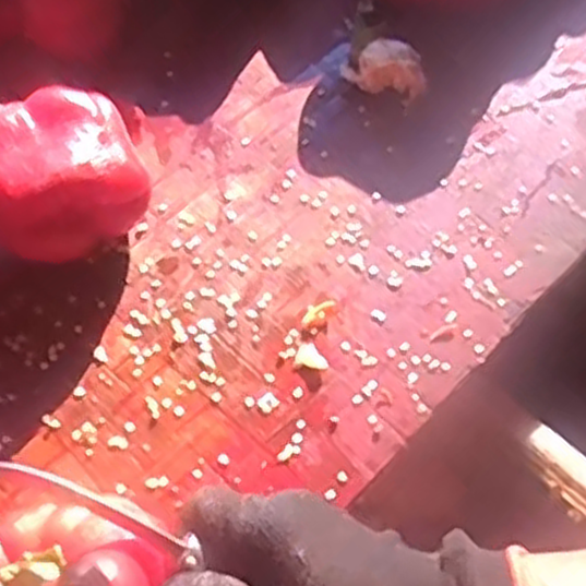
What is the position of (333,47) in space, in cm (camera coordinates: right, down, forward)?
(2.6, -16.0, 56.7)

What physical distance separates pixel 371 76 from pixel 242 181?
0.105 m

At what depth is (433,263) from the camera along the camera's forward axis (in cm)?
49.6

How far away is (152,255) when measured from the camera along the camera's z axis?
503 mm

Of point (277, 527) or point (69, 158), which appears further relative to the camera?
point (69, 158)

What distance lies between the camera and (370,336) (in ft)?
1.560

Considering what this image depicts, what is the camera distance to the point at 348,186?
52.2 cm

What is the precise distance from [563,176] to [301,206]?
0.160m

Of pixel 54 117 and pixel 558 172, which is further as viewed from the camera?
pixel 558 172

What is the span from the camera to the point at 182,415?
1.508 feet

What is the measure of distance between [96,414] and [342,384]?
129 mm

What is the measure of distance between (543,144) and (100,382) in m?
0.297

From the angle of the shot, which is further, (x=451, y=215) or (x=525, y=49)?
(x=525, y=49)

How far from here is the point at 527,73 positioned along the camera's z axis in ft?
1.837

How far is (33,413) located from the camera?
46.3 centimetres

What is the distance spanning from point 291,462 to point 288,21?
304 mm

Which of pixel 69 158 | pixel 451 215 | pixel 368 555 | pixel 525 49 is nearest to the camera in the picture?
pixel 368 555

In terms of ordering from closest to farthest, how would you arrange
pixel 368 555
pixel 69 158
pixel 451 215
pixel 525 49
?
pixel 368 555
pixel 69 158
pixel 451 215
pixel 525 49

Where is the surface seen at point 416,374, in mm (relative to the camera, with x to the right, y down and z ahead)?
(66, 44, 465)

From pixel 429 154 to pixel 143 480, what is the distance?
256mm

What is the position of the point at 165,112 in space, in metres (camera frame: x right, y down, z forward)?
(-0.080, -0.114, 0.558)

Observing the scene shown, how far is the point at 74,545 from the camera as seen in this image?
36.5 centimetres

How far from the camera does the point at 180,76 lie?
0.573 metres
